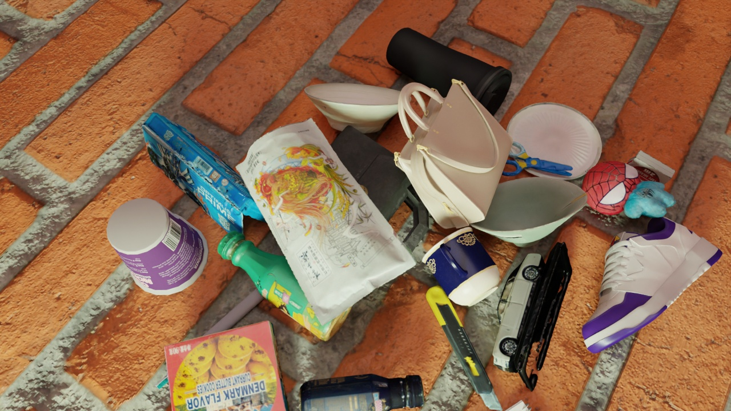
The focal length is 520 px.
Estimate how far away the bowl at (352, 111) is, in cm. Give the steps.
Edges: (304, 91), (398, 101)
Actual size parallel to the image plane ≈ 15.7 cm
Size in pixels = √((398 − 304)² + (101 − 91)²) = 95 px
Depth = focal length × actual size ÷ size in pixels = 520 × 15.7 ÷ 95 = 85.9 cm
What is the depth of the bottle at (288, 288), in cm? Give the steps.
Edges: (222, 238), (339, 327)
Actual size parallel to the image plane ≈ 21.1 cm
Size in pixels = √((339 − 222)² + (327 − 238)²) = 147 px
Depth = focal length × actual size ÷ size in pixels = 520 × 21.1 ÷ 147 = 74.6 cm
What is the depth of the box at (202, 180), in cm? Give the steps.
Edges: (150, 115), (264, 220)
Actual size parallel to the image plane ≈ 24.6 cm
Size in pixels = √((264 − 150)² + (220 − 115)²) = 155 px
Depth = focal length × actual size ÷ size in pixels = 520 × 24.6 ÷ 155 = 82.5 cm
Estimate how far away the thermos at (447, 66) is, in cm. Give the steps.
Edges: (387, 46), (505, 96)
Actual size parallel to the image plane ≈ 22.1 cm
Size in pixels = √((505 − 387)² + (96 − 46)²) = 128 px
Depth = focal length × actual size ÷ size in pixels = 520 × 22.1 ÷ 128 = 89.8 cm
